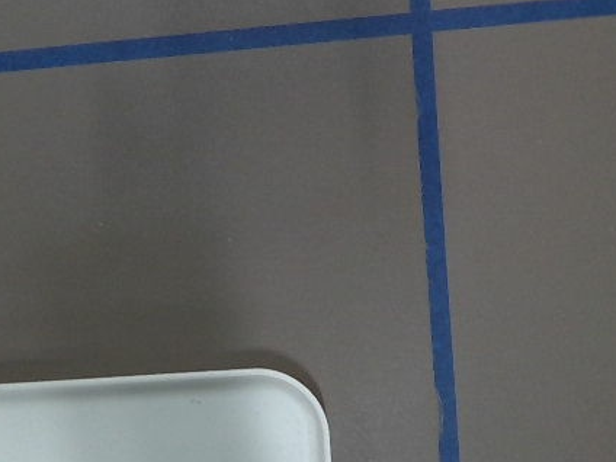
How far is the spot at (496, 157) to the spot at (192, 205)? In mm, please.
150
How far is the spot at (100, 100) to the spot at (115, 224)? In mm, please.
61
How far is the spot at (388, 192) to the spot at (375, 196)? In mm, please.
7
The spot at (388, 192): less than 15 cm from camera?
Nope
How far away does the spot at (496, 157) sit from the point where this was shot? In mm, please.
335
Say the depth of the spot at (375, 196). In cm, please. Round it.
33
